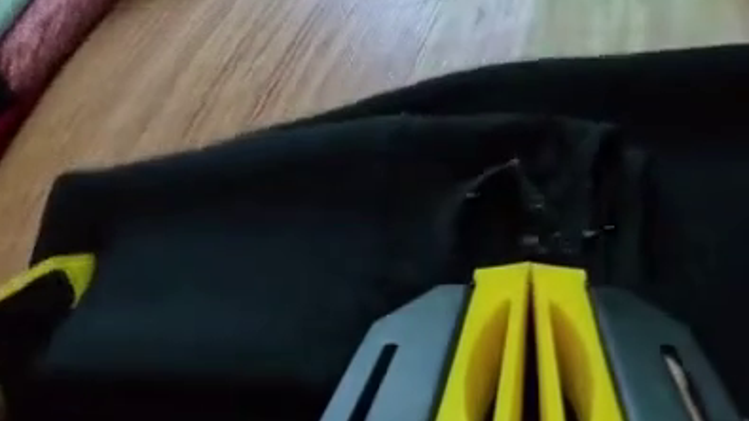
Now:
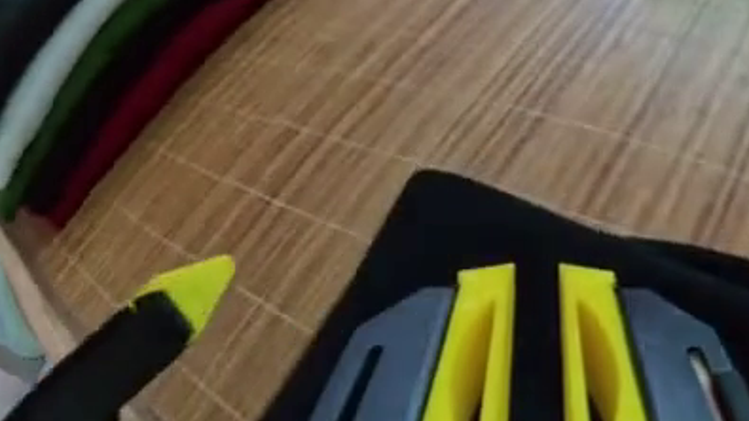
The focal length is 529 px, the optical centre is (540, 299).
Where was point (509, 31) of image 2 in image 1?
[160, 58]
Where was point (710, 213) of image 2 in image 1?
[256, 104]
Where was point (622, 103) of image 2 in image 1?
[217, 66]
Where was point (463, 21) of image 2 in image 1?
[135, 66]
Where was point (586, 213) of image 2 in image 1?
[179, 146]
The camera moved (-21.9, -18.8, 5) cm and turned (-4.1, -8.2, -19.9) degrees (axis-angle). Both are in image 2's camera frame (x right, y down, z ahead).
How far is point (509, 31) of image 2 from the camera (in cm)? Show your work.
In image 1: (160, 58)
Lens distortion: too large to triangulate
Estimated depth ≈ 47.0 cm
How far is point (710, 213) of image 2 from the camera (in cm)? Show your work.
In image 1: (256, 104)
Lens distortion: too large to triangulate
Estimated depth ≈ 34.2 cm
